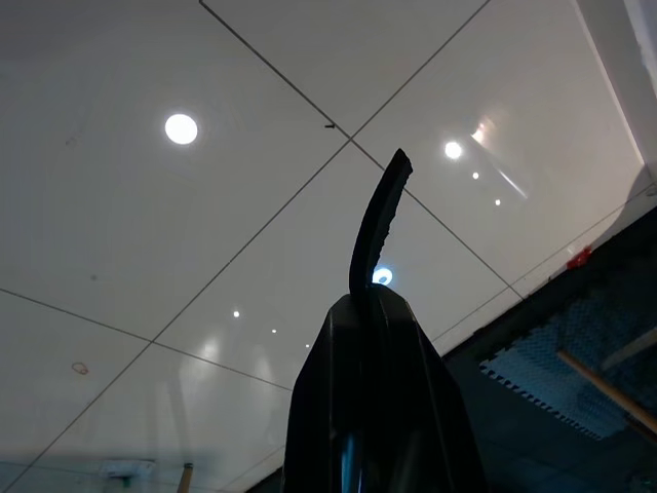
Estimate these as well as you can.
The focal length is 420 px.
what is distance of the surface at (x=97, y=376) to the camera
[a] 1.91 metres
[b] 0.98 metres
[b]
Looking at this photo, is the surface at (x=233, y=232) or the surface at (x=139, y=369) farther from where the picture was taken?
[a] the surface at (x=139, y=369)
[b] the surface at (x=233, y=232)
[a]
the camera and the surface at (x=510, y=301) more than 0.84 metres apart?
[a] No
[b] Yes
[b]
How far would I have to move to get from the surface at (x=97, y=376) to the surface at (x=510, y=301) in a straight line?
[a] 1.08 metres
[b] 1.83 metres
[a]
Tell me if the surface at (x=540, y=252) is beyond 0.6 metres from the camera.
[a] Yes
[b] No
[a]
